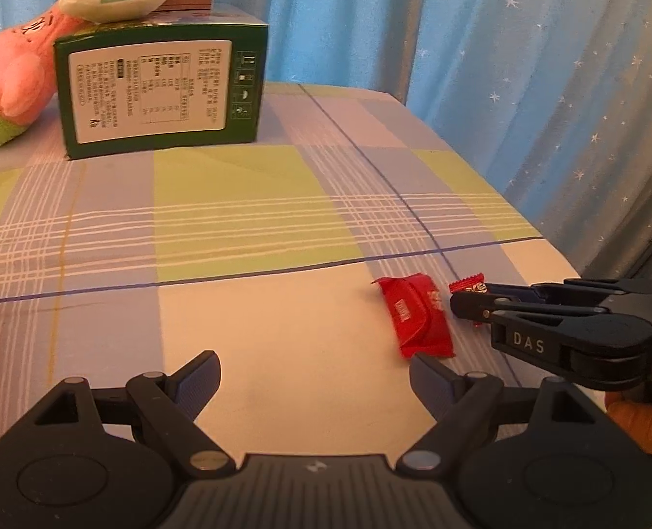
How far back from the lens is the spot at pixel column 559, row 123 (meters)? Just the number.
0.690
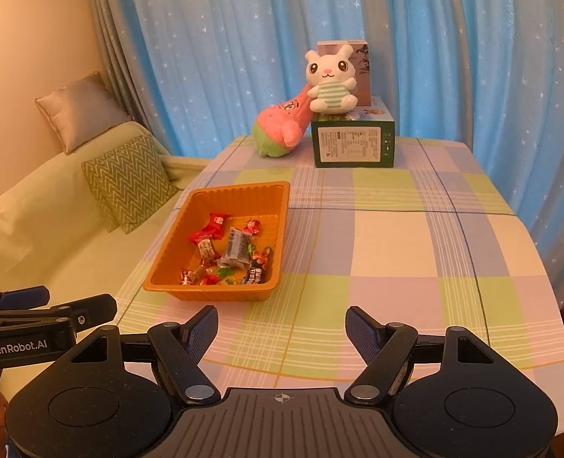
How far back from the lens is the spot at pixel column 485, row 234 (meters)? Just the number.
0.449
